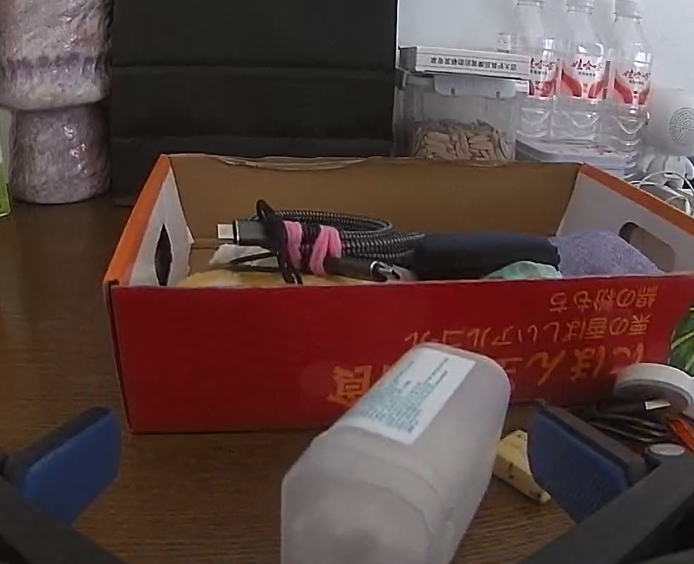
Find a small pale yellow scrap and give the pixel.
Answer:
(522, 457)

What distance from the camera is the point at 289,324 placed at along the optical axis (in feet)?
0.82

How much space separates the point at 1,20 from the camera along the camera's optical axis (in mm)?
480

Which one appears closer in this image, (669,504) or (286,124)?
(669,504)

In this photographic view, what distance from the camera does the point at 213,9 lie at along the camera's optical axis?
20.45 inches

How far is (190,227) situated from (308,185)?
0.301ft

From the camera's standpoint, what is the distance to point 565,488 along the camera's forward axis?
0.12 metres

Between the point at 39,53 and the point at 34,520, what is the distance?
0.53 m

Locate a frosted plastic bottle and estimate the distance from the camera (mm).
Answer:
(397, 470), 157 mm

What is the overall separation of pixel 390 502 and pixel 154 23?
0.49 metres

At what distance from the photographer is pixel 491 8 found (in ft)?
2.13

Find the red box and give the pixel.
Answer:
(416, 333)

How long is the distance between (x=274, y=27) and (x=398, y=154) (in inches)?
6.84

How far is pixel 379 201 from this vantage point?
18.72 inches

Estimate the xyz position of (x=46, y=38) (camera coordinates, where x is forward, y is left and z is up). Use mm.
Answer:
(489, 263, 212)

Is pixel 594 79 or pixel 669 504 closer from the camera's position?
pixel 669 504

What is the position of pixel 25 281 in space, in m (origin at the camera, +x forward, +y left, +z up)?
(0.401, 0.220, -0.001)

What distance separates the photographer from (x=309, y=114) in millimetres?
561

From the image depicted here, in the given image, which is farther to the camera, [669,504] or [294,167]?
[294,167]

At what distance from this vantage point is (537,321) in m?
0.27
